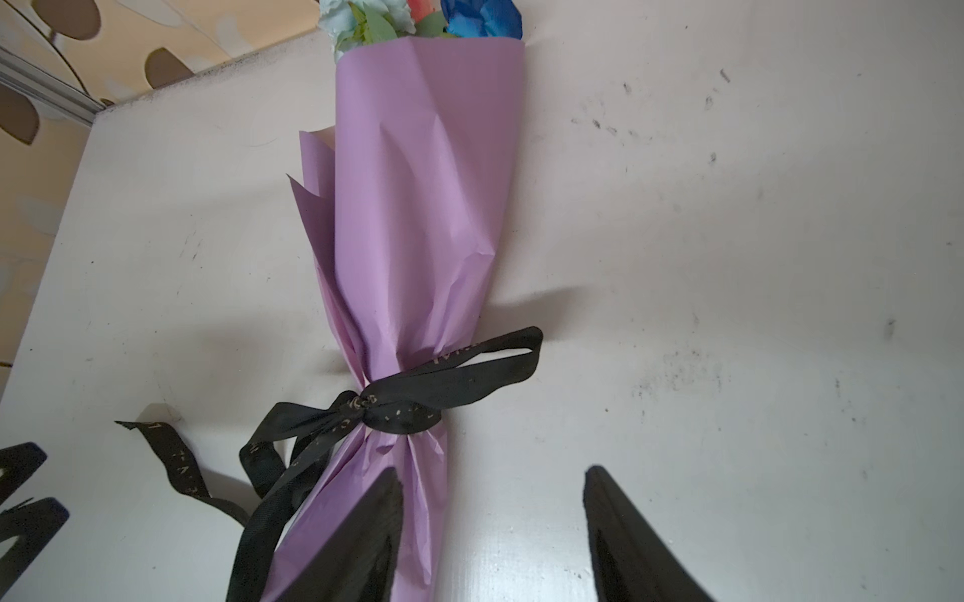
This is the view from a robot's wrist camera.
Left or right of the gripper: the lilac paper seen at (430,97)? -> From the hand's current position, the lilac paper seen at (430,97) is to the left.
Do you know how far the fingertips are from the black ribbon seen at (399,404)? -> The distance from the fingertips to the black ribbon seen at (399,404) is 5.5 inches.
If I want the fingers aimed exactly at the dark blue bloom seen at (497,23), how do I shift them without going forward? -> The lateral and vertical move bringing the gripper in line with the dark blue bloom seen at (497,23) is 0.3 inches right and 5.9 inches up.
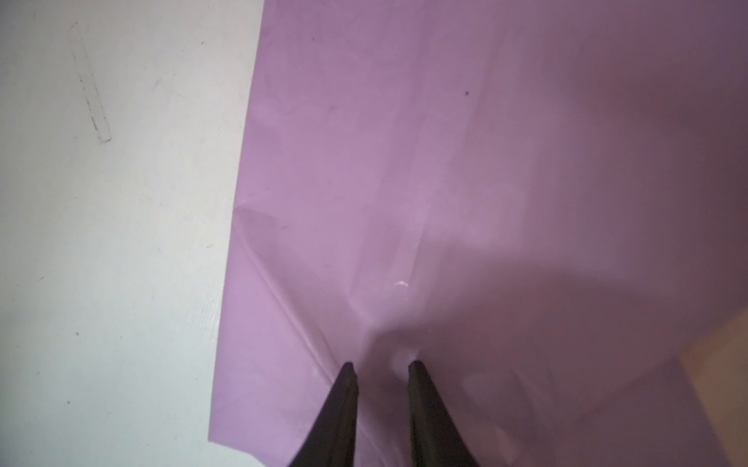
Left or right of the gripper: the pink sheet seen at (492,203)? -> From the hand's current position, the pink sheet seen at (492,203) is to the right.
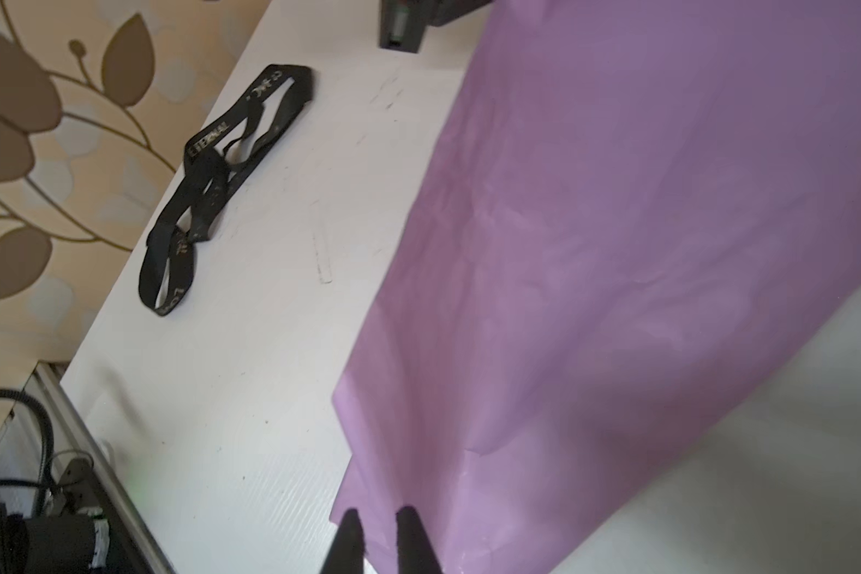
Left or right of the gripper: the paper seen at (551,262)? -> From the hand's current position, the paper seen at (551,262) is to the right.
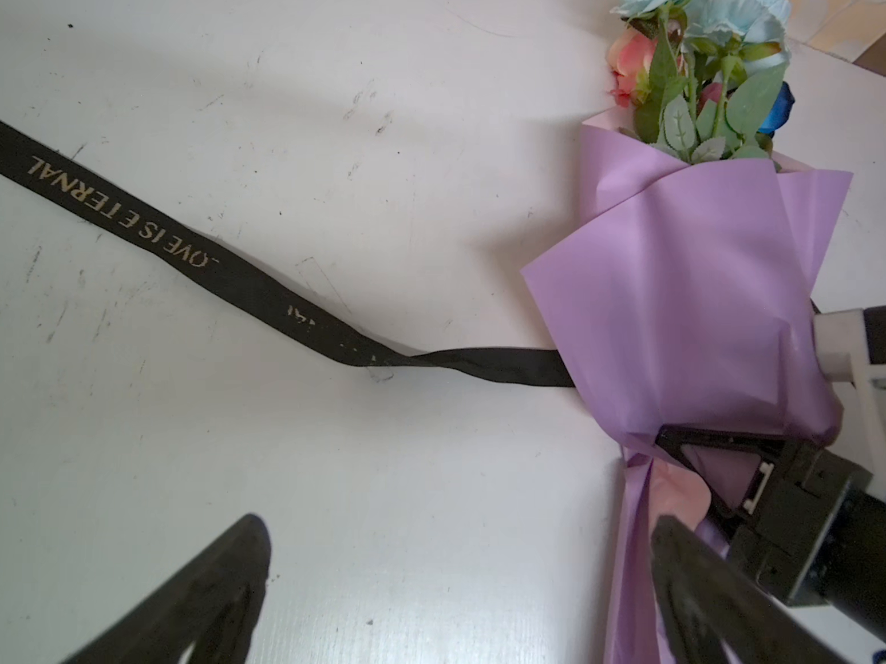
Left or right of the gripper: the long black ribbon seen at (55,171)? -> From the hand's current position, the long black ribbon seen at (55,171) is to the left.
